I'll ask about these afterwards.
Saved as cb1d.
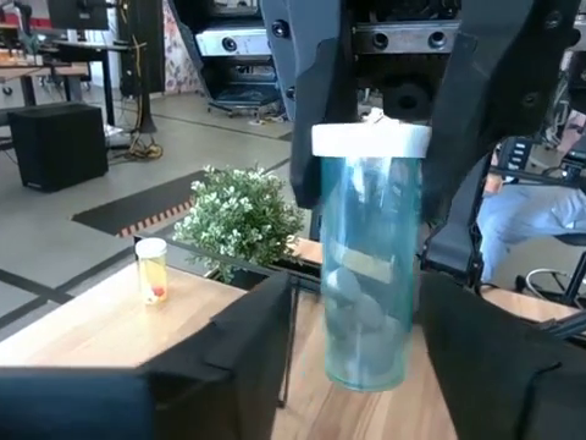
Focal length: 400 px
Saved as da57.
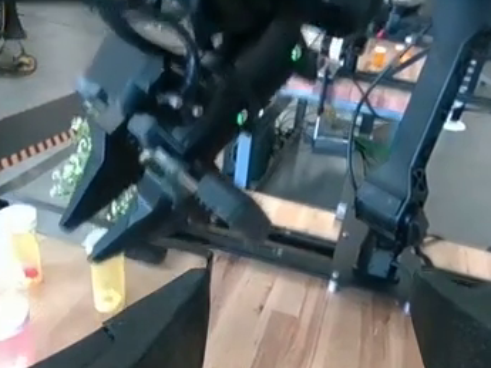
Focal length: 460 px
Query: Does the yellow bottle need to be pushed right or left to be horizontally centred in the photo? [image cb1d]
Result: right
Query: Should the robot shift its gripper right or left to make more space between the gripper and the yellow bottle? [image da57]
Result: right
